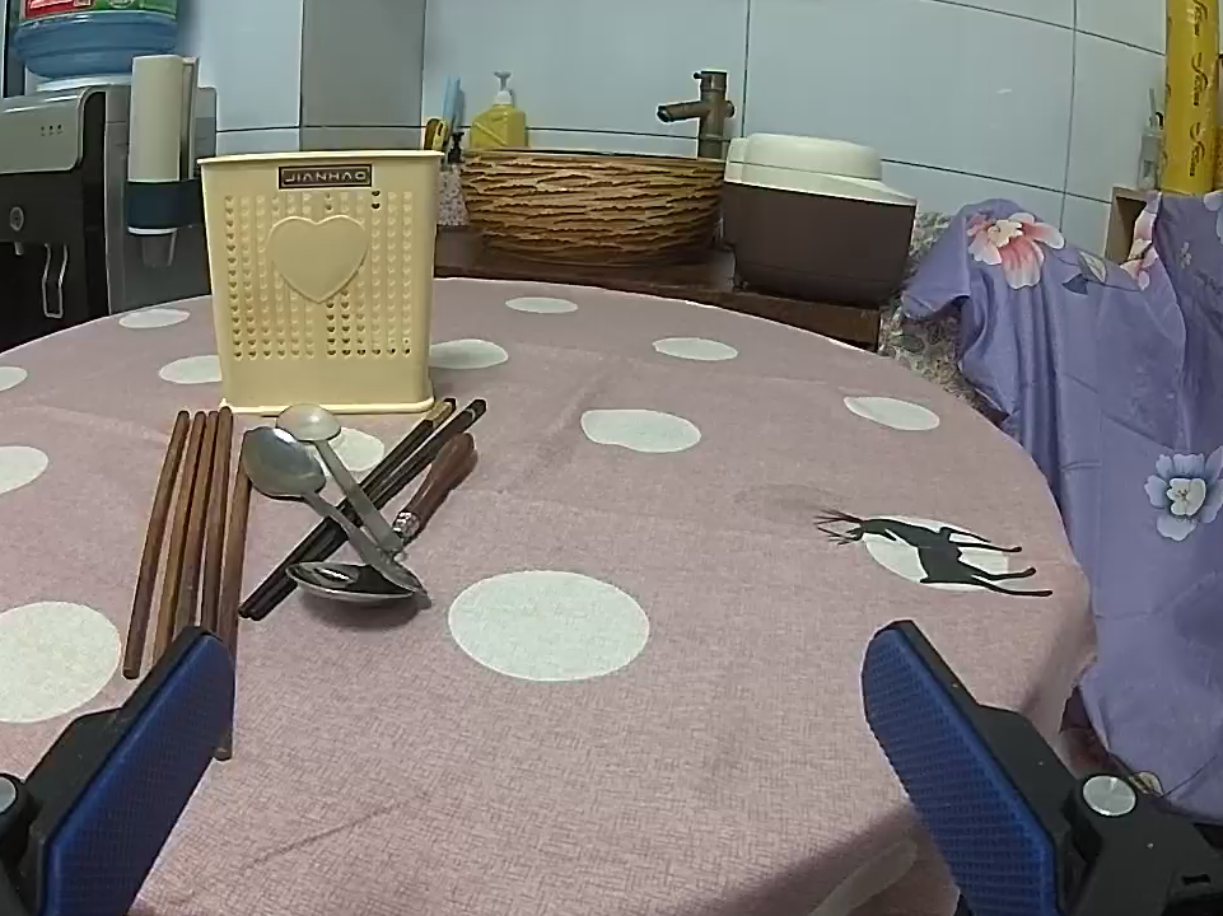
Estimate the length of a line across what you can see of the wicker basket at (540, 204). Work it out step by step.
True size ≈ 13.8 cm
Opposite edges: (587, 262), (593, 154)
Apparent size = √((593 − 587)² + (262 − 154)²) = 108 px
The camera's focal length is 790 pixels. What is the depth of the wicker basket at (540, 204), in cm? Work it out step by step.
Distance from the camera = focal length × true size / apparent size = 790 × 13.8 / 108 = 100.9 cm
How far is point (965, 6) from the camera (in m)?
1.067
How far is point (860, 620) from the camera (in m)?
0.277
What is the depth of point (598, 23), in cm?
125.6
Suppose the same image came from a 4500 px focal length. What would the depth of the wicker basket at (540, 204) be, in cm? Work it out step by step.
Distance from the camera = focal length × true size / apparent size = 4500 × 13.8 / 108 = 575.0 cm
